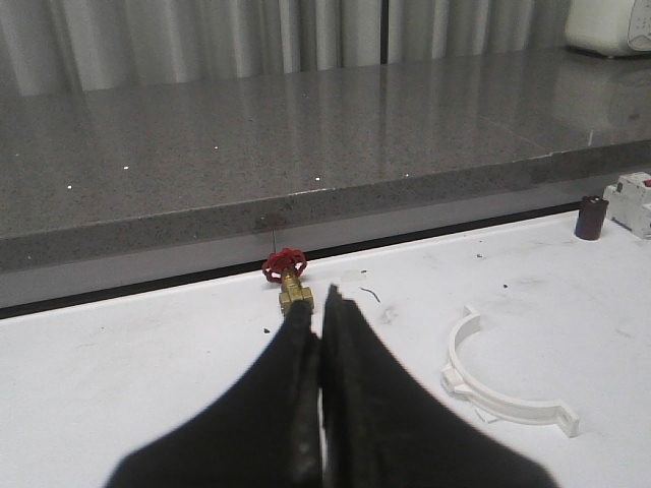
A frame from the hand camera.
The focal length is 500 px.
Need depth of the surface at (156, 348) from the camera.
50 centimetres
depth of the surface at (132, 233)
55 centimetres
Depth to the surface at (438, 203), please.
65 centimetres
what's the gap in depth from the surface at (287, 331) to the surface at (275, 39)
105 centimetres
